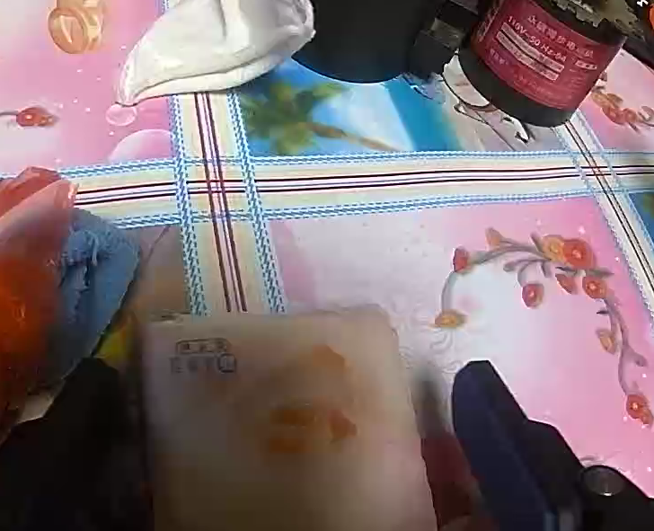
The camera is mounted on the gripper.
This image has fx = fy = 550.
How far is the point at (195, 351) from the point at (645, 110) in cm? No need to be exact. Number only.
25
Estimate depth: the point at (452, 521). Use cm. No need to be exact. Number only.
12
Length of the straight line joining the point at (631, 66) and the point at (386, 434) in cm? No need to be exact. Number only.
26
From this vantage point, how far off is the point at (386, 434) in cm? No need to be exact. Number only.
10
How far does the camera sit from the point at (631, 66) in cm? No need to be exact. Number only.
26
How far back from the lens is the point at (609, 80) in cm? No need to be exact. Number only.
24
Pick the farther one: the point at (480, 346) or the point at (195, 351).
point at (480, 346)
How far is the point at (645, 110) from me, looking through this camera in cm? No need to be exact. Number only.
24
